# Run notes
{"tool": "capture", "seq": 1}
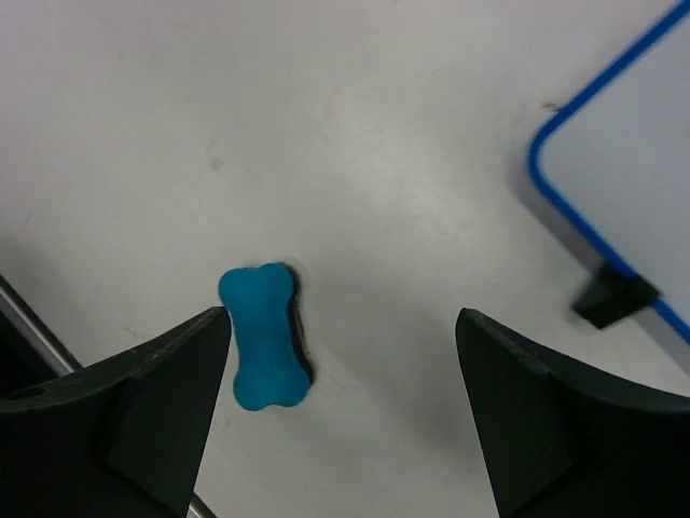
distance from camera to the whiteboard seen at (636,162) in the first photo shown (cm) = 16.7
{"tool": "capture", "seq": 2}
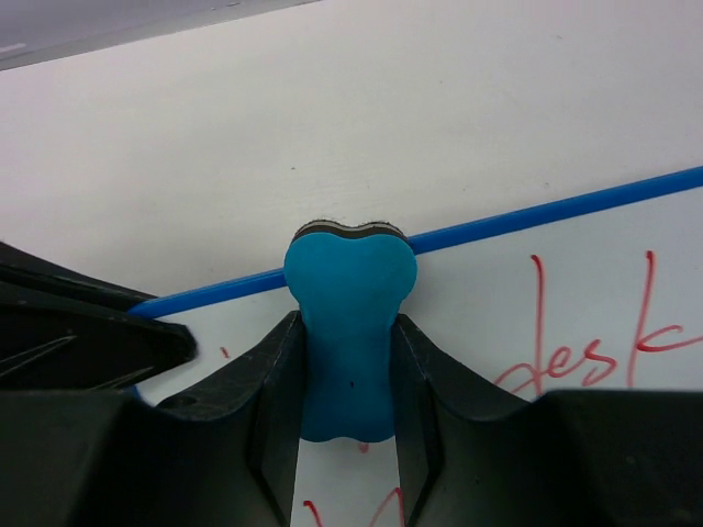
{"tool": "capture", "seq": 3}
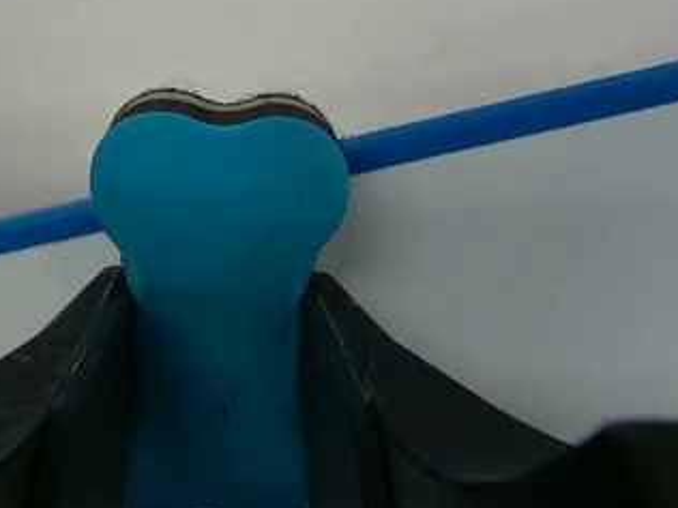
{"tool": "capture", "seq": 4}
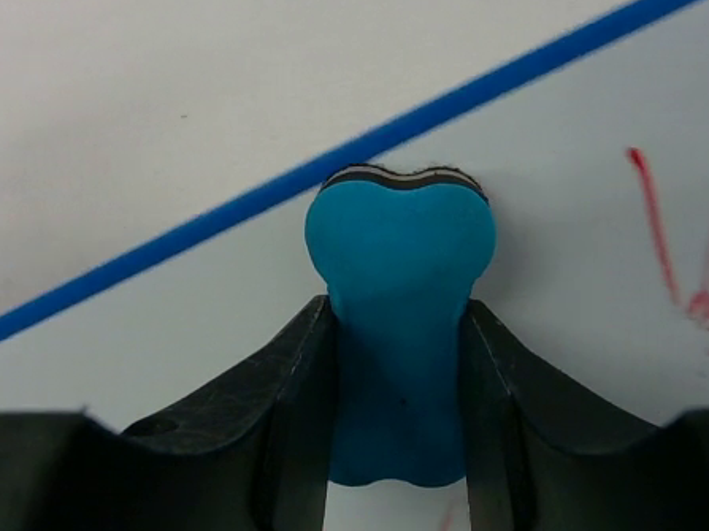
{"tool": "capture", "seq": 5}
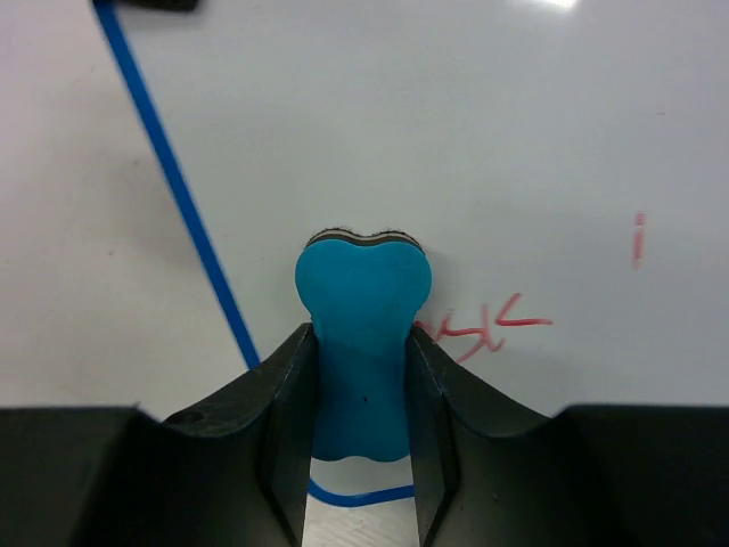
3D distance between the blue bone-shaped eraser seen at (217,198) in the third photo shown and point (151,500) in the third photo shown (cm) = 5.2
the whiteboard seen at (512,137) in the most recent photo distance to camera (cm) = 24.6
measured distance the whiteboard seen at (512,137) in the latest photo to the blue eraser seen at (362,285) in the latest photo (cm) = 16.4
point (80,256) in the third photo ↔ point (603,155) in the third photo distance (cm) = 18.4
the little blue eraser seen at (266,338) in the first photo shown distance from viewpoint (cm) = 20.6
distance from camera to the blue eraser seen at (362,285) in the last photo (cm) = 12.8
